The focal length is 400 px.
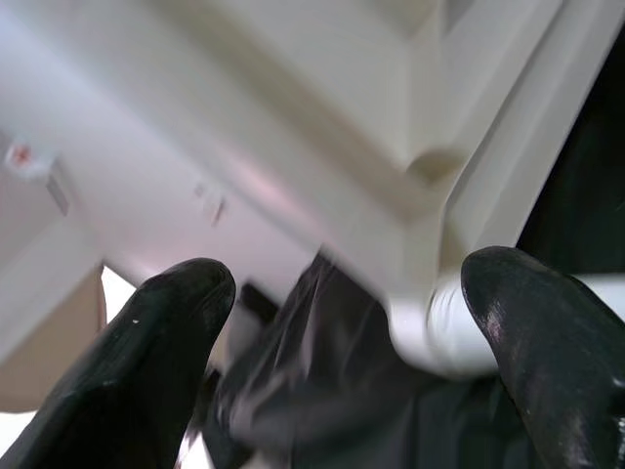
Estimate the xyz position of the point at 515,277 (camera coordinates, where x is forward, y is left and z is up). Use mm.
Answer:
(81, -42, -10)

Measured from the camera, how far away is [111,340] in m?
0.061

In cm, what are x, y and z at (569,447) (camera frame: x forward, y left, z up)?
(6.2, -4.1, -3.5)

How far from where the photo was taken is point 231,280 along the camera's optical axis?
101 mm

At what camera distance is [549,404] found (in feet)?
0.219

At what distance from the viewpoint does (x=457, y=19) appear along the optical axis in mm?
307

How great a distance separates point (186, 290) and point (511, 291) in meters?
0.066

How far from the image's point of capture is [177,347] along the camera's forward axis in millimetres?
69

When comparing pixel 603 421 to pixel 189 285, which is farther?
pixel 189 285

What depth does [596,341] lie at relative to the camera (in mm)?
60

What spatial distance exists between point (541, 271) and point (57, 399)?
0.087 meters

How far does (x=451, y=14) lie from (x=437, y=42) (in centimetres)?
3.0

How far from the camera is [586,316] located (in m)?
0.064

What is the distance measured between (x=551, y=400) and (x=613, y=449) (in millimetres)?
11

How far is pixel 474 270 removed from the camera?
96mm

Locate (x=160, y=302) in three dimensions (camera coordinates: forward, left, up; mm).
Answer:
(70, 26, -13)

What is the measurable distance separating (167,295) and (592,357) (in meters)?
0.071

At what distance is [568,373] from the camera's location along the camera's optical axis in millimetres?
63

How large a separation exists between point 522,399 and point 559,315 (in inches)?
0.73
